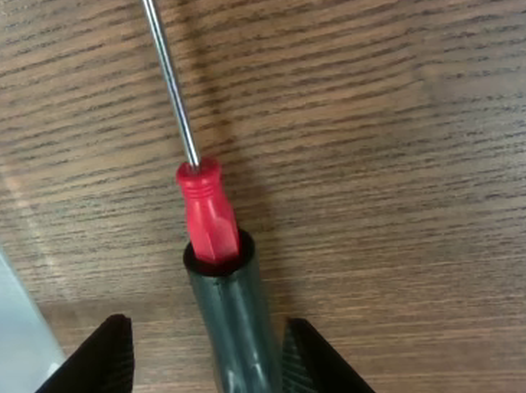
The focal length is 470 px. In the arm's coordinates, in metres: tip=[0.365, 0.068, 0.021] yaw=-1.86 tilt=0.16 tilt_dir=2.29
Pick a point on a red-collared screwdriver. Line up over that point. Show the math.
Red-collared screwdriver: at (211, 213)
Going straight down, the gripper lands at: (214, 279)
Offset right in the picture ≈ -0.001 m
Offset up in the picture ≈ 0.015 m
Picture right, in the arm's axes = (cos(yaw), sin(yaw)) = (cos(-1.86), sin(-1.86)) = (-0.285, -0.958)
Picture up, in the arm's axes = (-sin(yaw), cos(yaw)) = (0.958, -0.285)
Move = offset right · picture right + offset up · picture up = -0.001 · (-0.285, -0.958) + 0.015 · (0.958, -0.285) = (0.015, -0.003) m
New position = tip + move = (0.365, 0.068) + (0.015, -0.003) = (0.380, 0.065) m
Length of the move = √(0.015² + (-0.003)²) = 0.015 m
Already lined up (within 0.02 m)? 0.015 < 0.02, so yes
